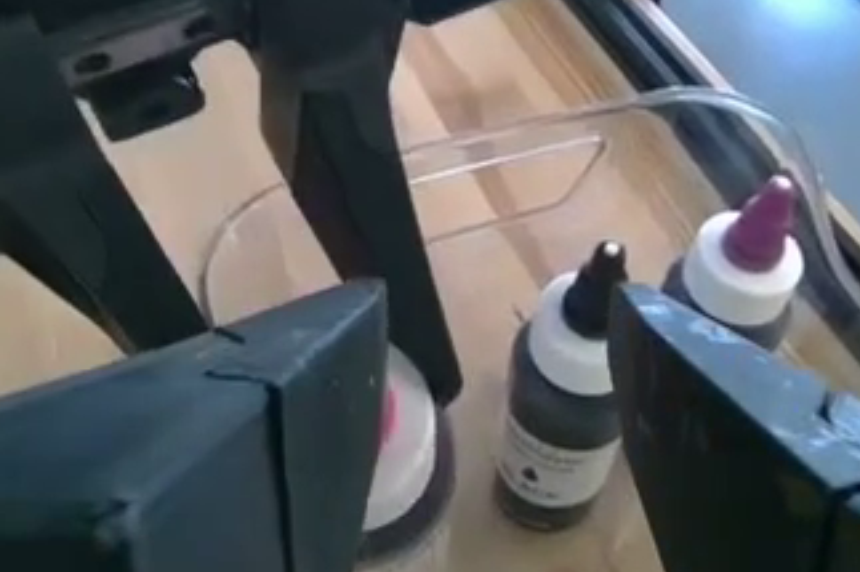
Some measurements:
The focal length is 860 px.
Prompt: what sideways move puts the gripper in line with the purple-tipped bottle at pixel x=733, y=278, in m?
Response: 0.067 to the right

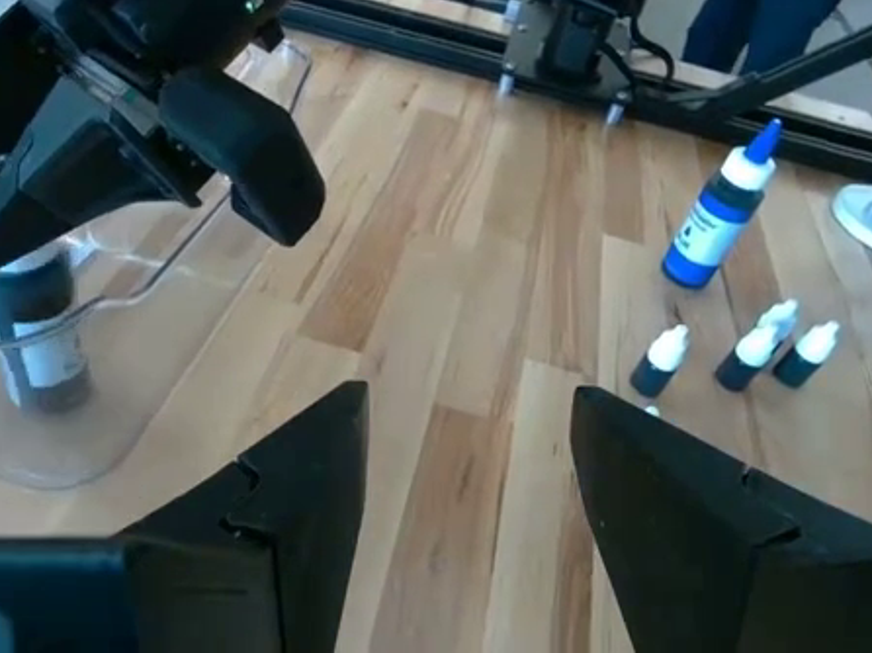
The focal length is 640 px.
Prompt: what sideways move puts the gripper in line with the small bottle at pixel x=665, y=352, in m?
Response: 0.120 to the right

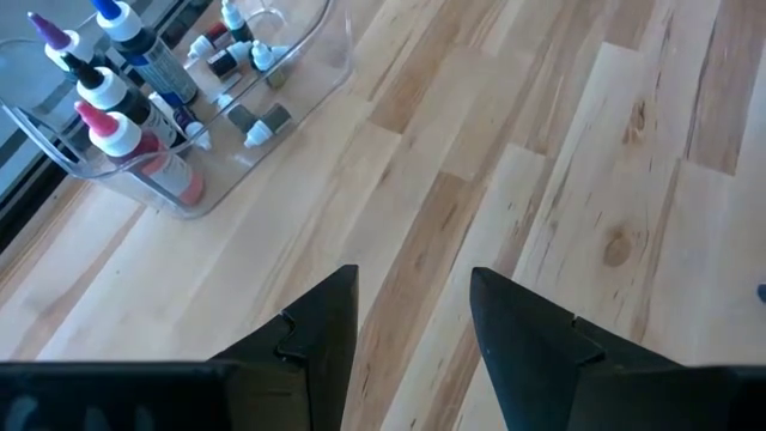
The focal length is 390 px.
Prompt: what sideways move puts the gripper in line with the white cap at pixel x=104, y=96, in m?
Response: 0.211 to the left

